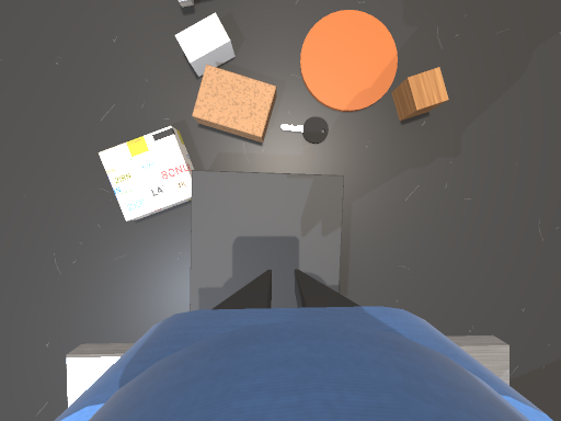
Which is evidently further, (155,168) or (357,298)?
(357,298)

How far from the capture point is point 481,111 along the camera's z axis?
0.246 m

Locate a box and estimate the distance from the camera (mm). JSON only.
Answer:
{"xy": [263, 232], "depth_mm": 208}

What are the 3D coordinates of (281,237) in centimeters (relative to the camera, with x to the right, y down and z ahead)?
(0.0, 2.4, 20.8)

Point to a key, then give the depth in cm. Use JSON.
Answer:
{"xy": [310, 129], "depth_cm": 24.1}

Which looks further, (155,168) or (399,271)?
(399,271)

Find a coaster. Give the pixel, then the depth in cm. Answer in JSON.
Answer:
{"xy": [348, 60], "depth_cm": 23.8}

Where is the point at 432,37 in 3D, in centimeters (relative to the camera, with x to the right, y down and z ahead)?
(15.6, -17.7, 24.2)

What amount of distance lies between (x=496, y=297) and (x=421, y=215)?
12.4 centimetres

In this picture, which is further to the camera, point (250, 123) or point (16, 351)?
point (16, 351)

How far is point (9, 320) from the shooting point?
0.250 metres

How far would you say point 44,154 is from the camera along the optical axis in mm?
242

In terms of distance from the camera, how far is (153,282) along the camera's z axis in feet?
0.821

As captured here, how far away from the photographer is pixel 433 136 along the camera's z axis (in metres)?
0.247

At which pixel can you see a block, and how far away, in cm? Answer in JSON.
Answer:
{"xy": [206, 44], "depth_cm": 21.3}

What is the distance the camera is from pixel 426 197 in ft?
0.820

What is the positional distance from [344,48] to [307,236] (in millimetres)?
192

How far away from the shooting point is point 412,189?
0.249m

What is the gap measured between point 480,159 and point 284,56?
0.760 ft

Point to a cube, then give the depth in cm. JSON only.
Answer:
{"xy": [420, 93], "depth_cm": 21.4}

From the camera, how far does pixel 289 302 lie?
211mm

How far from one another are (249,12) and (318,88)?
0.103 meters
